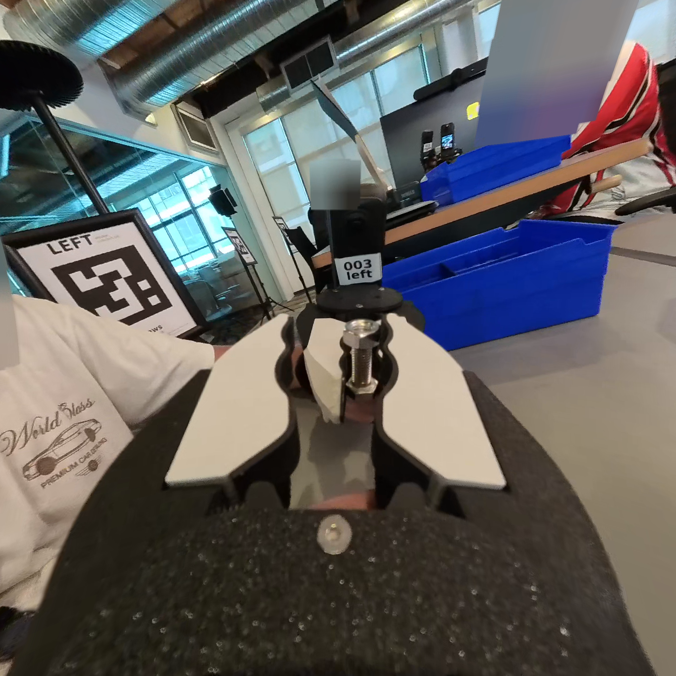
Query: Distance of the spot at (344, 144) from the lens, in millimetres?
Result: 4344
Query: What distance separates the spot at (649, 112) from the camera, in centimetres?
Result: 86
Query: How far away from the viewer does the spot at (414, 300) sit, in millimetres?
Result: 351
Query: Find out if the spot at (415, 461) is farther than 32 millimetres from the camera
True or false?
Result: True
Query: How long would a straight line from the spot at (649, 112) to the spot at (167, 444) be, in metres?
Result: 1.46
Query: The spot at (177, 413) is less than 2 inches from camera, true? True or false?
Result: False
